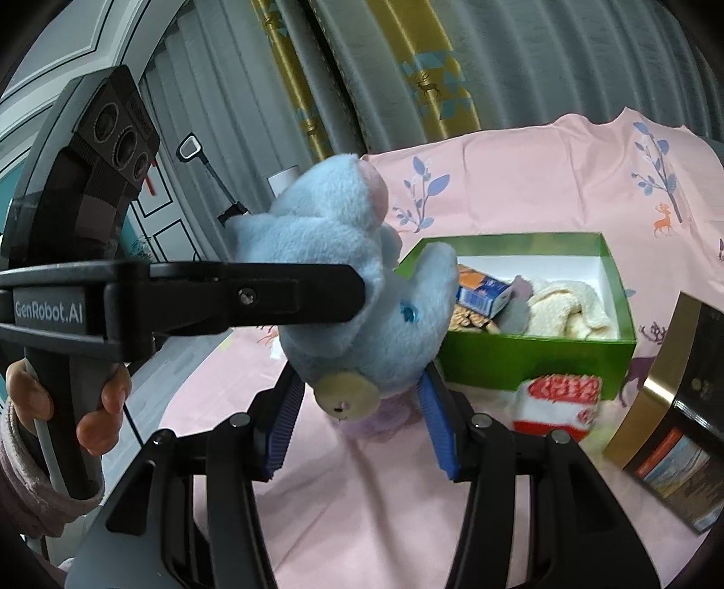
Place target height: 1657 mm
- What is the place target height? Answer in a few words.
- 1657 mm
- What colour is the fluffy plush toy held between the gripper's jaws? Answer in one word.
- Blue
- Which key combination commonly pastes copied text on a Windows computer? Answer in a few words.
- Ctrl + V
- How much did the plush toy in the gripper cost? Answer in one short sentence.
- The photo can't show what the toy cost.
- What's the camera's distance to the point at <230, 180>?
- 156.3 centimeters
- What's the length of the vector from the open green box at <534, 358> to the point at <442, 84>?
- 99.8 centimeters
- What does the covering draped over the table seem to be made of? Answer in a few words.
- Fabric
